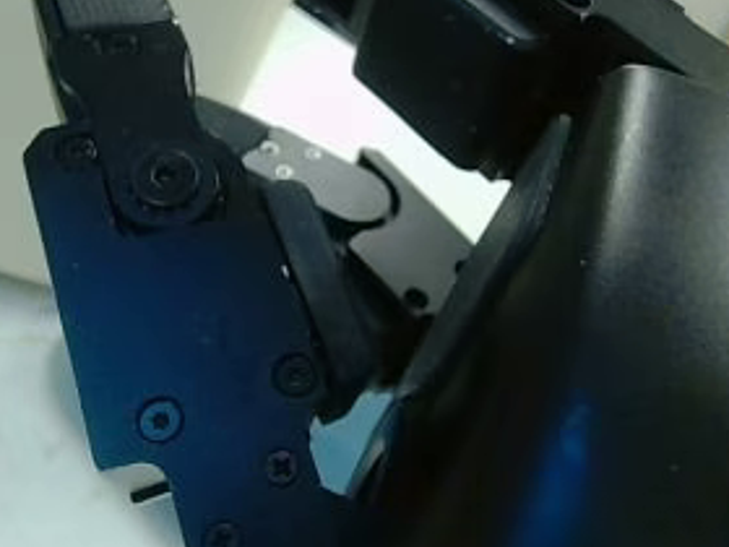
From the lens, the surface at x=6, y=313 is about 285 mm away.
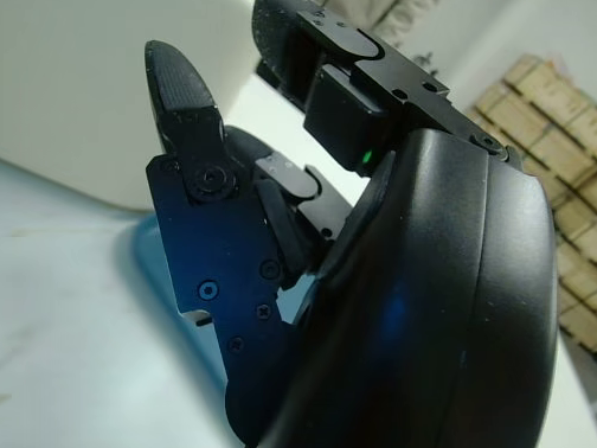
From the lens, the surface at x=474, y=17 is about 2955 mm away.
